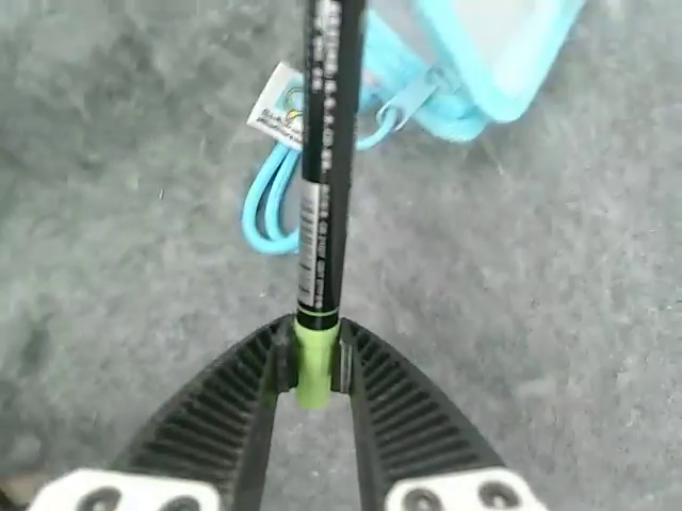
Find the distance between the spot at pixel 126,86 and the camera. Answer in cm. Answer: 20.2 cm
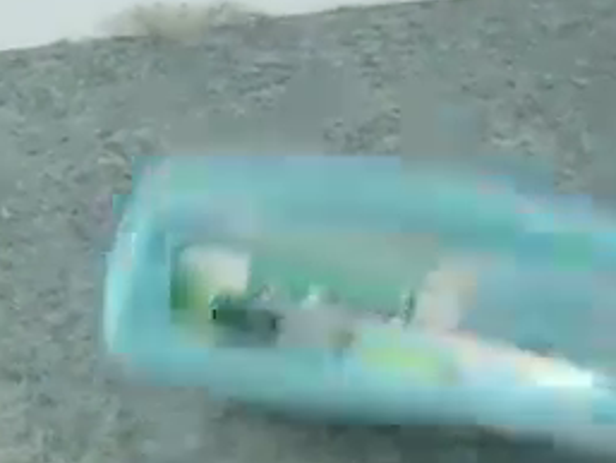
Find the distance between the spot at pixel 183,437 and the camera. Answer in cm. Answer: 30.8 cm
